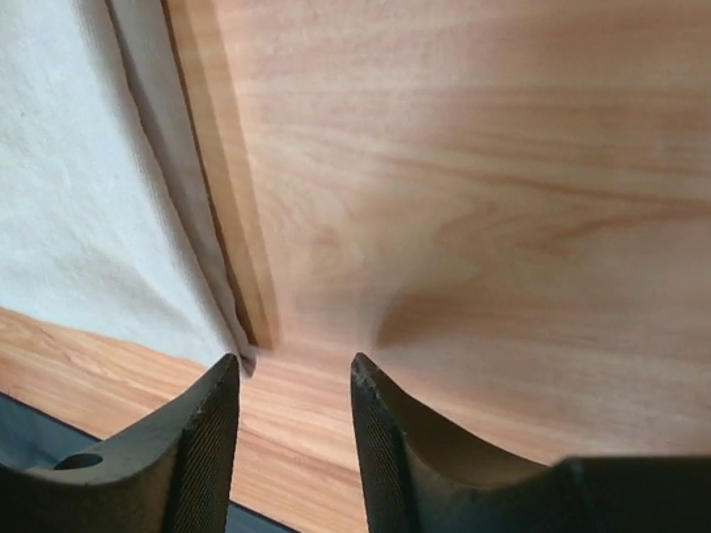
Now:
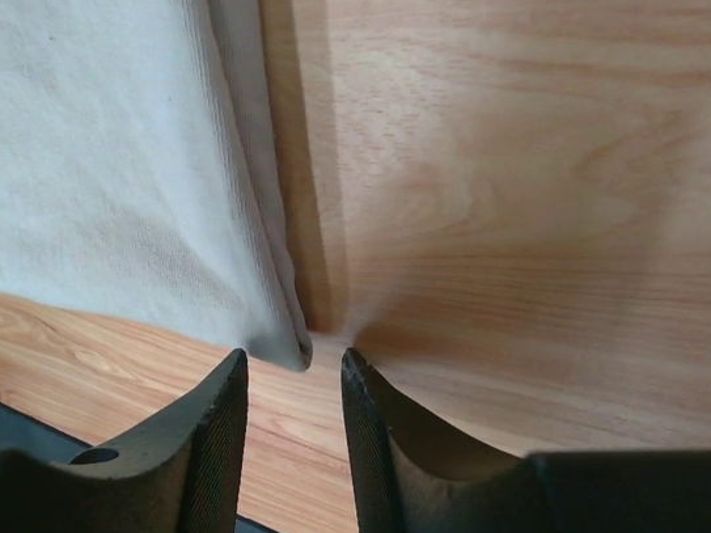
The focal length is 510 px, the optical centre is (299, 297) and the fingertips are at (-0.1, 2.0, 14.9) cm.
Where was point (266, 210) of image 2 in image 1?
[203, 256]
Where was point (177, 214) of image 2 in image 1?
[133, 256]
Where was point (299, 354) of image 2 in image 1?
[242, 365]
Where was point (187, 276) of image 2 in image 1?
[147, 305]
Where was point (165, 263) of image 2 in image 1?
[129, 294]
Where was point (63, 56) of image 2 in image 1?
[33, 129]
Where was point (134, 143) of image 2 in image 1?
[94, 199]
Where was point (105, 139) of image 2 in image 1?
[71, 194]
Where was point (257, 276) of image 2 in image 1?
[200, 307]
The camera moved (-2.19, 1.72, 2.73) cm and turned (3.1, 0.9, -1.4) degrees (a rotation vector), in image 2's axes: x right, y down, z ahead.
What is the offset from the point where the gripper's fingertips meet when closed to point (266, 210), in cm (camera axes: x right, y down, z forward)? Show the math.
Same point in image 1: (203, 256)
Lens distortion: small
Without the rotation = (203, 256) rotated by (-3.1, -0.9, 1.4) degrees = (196, 281)
Shift in y = 281 - 210 = 71 px
Pixels from centre = 281 - 297 = -16 px
Depth = (focal length * move down - pixels from centre * move ahead) / shift = (510 * 1.72 - (-16) * 2.73) / 71 = (877.2 - (-43.68)) / 71 = 920.88 / 71 = 13.0 cm
Right of the camera = (x - centre x) * depth / focal length = (266 - 299) * 13.0 / 510 = -0.8 cm
Down from the camera = (y - centre y) * depth / focal length = (210 - 297) * 13.0 / 510 = -2.2 cm
From the fingertips = (right, down, depth) - fingertips = (-0.8, -2.2, 13.0) - (-0.1, 2.0, 14.9) = (-0.7, -4.2, -1.9) cm
Would the fingertips close on that exact spot? no
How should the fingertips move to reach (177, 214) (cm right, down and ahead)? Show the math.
Same point in image 1: (133, 256)
Lens distortion: small
Without the rotation = (133, 256) rotated by (-3.1, -0.9, 1.4) degrees = (125, 279)
Shift in y = 279 - 214 = 65 px
Pixels from centre = 279 - 297 = -18 px
Depth = (focal length * move down - pixels from centre * move ahead) / shift = (510 * 1.72 - (-18) * 2.73) / 65 = (877.2 - (-49.14)) / 65 = 926.34 / 65 = 14.3 cm
Right of the camera = (x - centre x) * depth / focal length = (177 - 299) * 14.3 / 510 = -3.4 cm
Down from the camera = (y - centre y) * depth / focal length = (214 - 297) * 14.3 / 510 = -2.3 cm
From the fingertips = (right, down, depth) - fingertips = (-3.4, -2.3, 14.3) - (-0.1, 2.0, 14.9) = (-3.3, -4.3, -0.6) cm
Would the fingertips close on that exact spot? no
